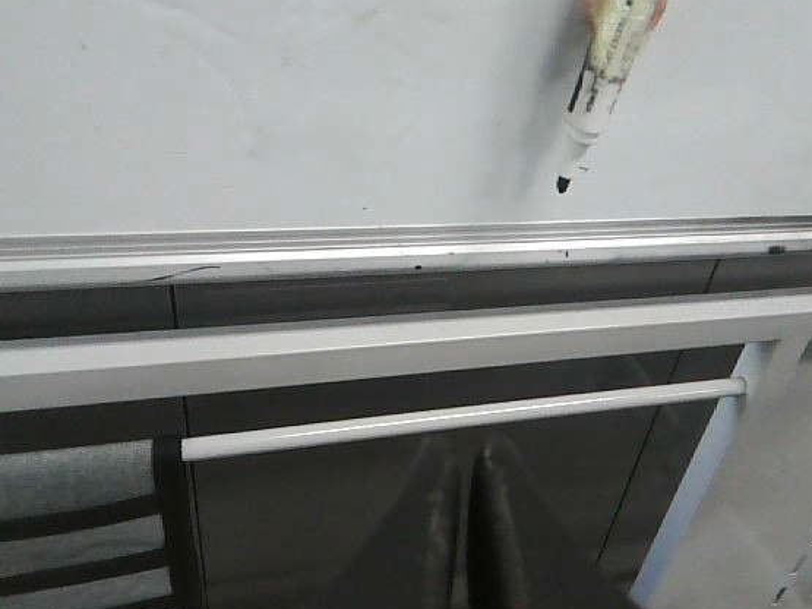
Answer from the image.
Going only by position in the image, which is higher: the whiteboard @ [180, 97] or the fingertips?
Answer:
the whiteboard @ [180, 97]
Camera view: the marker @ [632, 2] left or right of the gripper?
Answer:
right
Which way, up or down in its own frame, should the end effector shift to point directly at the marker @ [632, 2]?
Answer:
up
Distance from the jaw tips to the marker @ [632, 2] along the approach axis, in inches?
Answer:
~5.5 inches
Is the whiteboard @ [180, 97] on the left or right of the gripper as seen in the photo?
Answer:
left
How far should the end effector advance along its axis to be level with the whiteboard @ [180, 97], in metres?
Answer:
~0.133 metres
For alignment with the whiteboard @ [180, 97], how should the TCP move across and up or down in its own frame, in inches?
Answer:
left: 3.4 inches, up: 1.9 inches
